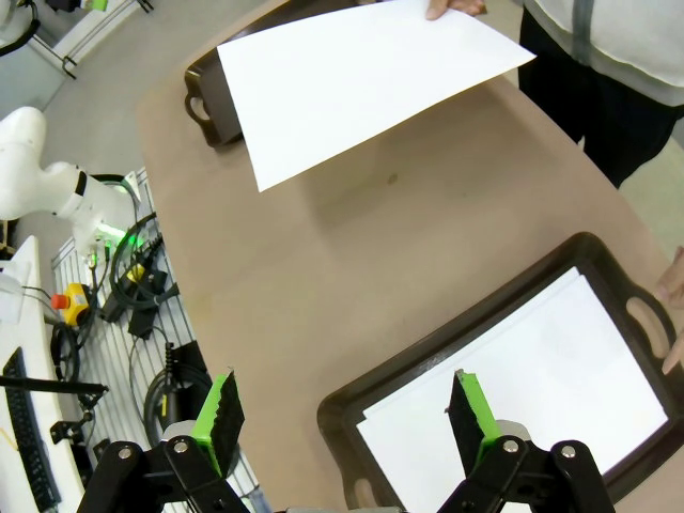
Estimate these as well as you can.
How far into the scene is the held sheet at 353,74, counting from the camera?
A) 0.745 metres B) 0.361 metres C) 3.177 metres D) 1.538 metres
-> B) 0.361 metres
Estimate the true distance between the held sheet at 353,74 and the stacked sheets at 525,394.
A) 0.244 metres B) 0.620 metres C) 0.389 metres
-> C) 0.389 metres
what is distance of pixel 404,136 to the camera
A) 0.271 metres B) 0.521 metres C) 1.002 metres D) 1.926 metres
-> B) 0.521 metres
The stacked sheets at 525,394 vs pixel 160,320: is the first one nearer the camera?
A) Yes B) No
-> A) Yes
